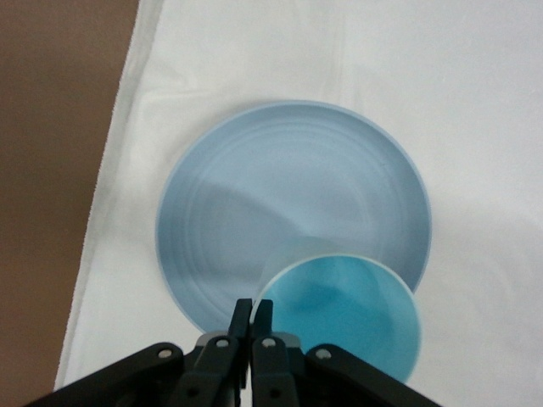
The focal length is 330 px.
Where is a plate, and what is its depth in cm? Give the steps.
Pixel: (287, 170)
Endpoints: (156, 235), (421, 180)
Size in the image = √((421 - 156)² + (235 - 180)²) = 271 px
Real size ≈ 19.8 cm
Depth = focal length × real size / size in the image = 330 × 19.8 / 271 = 24.1 cm
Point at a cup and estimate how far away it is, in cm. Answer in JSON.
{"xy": [334, 296], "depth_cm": 21.5}
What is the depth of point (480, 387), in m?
0.305
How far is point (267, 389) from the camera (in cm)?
8.7
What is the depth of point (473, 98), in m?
0.238
